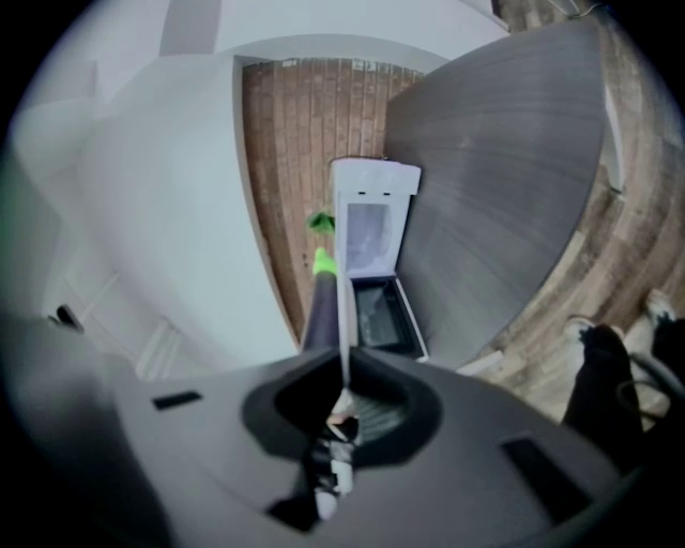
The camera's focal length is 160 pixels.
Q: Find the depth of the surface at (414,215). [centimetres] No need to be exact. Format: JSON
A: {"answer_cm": 48}
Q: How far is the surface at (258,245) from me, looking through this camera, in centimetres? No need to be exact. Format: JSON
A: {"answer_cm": 80}
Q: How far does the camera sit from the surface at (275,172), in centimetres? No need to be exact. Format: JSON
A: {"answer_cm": 69}
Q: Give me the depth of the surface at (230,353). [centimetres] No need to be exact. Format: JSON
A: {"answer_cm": 154}
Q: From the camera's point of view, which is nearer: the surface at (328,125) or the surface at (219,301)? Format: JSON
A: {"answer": "surface at (328,125)"}
